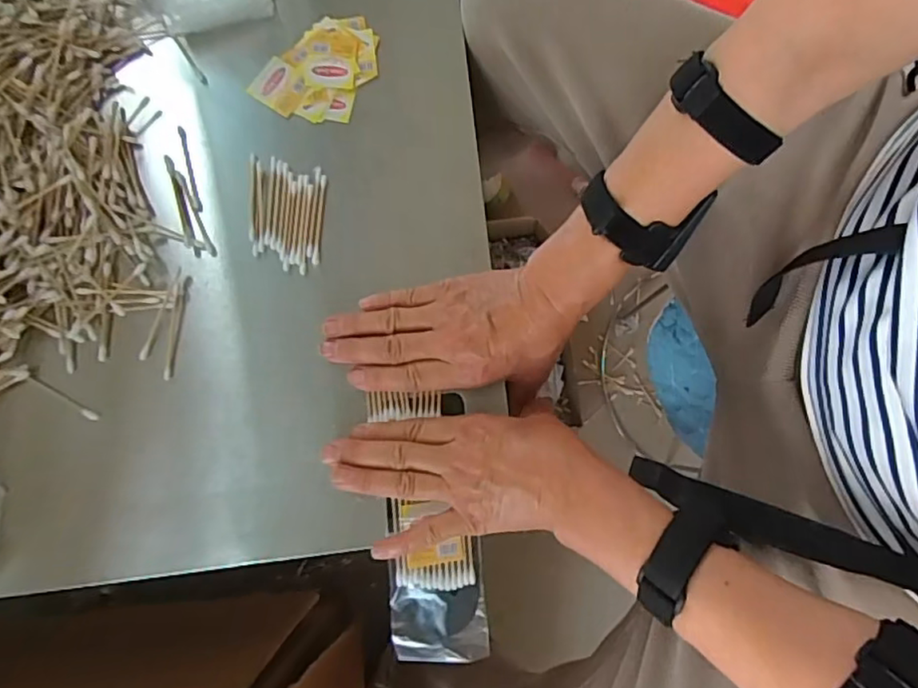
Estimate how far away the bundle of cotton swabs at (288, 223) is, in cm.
46.5
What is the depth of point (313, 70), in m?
0.488
